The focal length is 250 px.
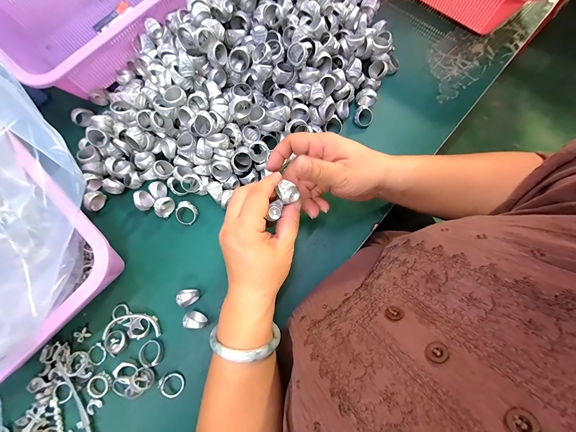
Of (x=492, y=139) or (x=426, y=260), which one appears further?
(x=492, y=139)

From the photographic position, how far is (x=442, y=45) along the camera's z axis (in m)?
0.382

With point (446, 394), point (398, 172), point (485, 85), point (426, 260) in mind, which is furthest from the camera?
point (485, 85)

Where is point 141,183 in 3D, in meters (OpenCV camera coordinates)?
(-0.196, -0.043, 0.328)

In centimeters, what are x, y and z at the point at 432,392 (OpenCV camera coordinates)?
(8.5, 10.4, 14.4)

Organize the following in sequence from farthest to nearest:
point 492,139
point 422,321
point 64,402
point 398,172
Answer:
point 492,139, point 64,402, point 398,172, point 422,321

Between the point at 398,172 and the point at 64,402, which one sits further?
the point at 64,402

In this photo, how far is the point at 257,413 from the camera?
0.219 m

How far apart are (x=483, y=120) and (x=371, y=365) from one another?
4.766 ft

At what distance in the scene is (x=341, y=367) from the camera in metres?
0.179

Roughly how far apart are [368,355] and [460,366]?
54 millimetres

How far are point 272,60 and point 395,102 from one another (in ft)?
0.616

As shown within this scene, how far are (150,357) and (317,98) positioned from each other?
14.31 inches

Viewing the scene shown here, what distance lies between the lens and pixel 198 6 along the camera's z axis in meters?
0.284

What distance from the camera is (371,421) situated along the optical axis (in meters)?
0.146

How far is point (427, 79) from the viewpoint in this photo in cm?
36.9

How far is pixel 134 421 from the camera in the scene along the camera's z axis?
26.9cm

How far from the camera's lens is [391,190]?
0.255m

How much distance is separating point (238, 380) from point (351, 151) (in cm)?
23.2

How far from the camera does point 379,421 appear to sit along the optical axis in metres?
0.145

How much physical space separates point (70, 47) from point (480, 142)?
4.777ft

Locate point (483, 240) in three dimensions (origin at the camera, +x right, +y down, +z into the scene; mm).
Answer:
(150, 18, 189)

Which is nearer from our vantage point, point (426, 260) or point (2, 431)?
point (426, 260)
